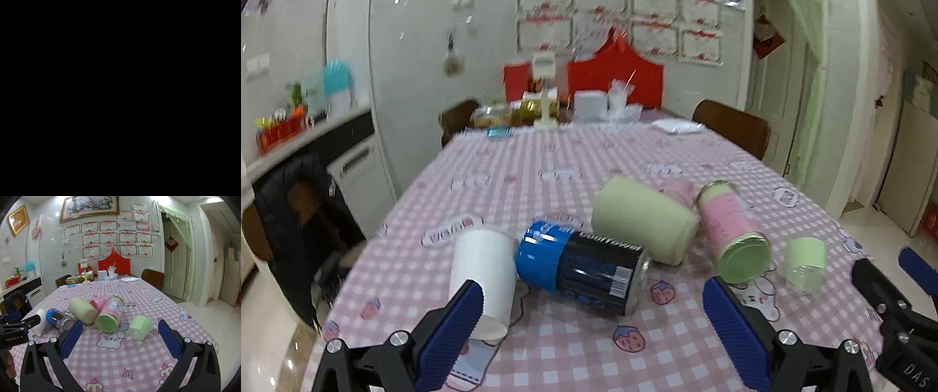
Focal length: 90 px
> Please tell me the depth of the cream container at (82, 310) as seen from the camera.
The distance between the lens and the cream container at (82, 310) is 274mm.
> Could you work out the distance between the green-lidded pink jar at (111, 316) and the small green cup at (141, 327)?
distance from the green-lidded pink jar at (111, 316) to the small green cup at (141, 327) is roughly 84mm
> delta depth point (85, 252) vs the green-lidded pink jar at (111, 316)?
The range offset of point (85, 252) beyond the green-lidded pink jar at (111, 316) is 933mm.
